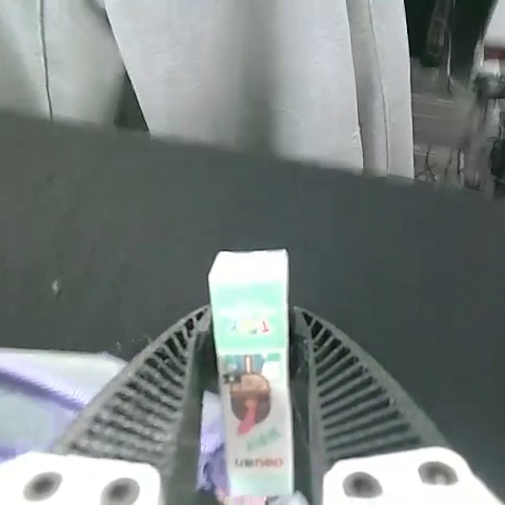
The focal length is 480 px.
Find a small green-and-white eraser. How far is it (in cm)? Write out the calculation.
Location: (249, 279)
Edge pixels: (219, 374), (287, 373)
Apparent span = √((287 - 219)² + (374 - 373)²) = 68 px
True span ≈ 1.8 cm
Depth = focal length × true span / apparent span = 480 × 1.8 / 68 = 12.7 cm
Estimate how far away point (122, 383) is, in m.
0.098
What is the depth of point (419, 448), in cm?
8.3
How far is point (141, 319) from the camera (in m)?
0.395
